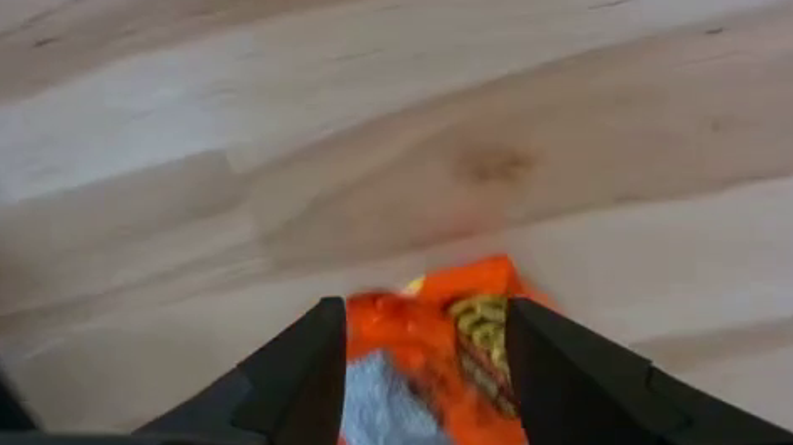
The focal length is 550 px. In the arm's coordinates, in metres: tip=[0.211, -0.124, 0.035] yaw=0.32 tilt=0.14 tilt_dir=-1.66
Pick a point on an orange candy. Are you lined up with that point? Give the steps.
Orange candy: pixel (461, 336)
Going straight down, the gripper lands at: (424, 215)
Offset right in the image: about 0.010 m
Offset up in the image: about -0.026 m
Image right, in the arm's axes = (cos(yaw), sin(yaw)) = (cos(0.32), sin(0.32)) = (0.949, 0.315)
Image up, in the arm's axes = (-sin(yaw), cos(yaw)) = (-0.315, 0.949)
Move = offset right * image right + offset up * image up = 0.010 * (0.949, 0.315) + (-0.026) * (-0.315, 0.949) = (0.018, -0.022) m
Goal = tip + move = (0.211, -0.124) + (0.018, -0.022) = (0.229, -0.146) m
Distance to move = sqrt(0.018^2 + (-0.022)^2) = 0.028 m
Lined up (within 0.02 m)? 0.028 >= 0.02, so no
